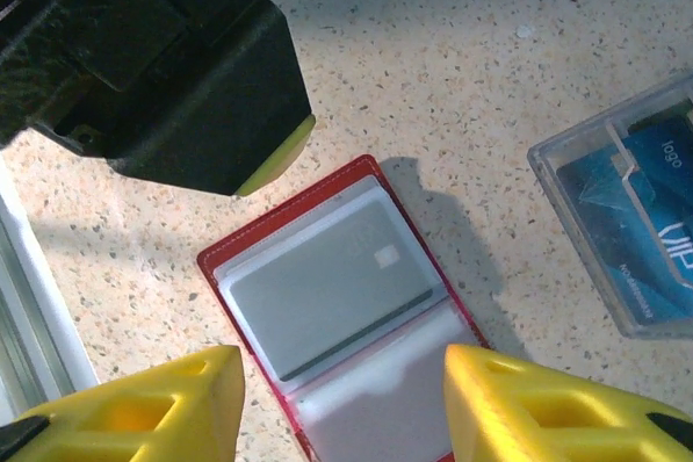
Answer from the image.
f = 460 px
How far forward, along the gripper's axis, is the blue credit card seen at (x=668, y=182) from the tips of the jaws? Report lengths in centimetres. It's 11.2cm.
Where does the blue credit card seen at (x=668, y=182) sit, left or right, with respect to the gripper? My answer: right.
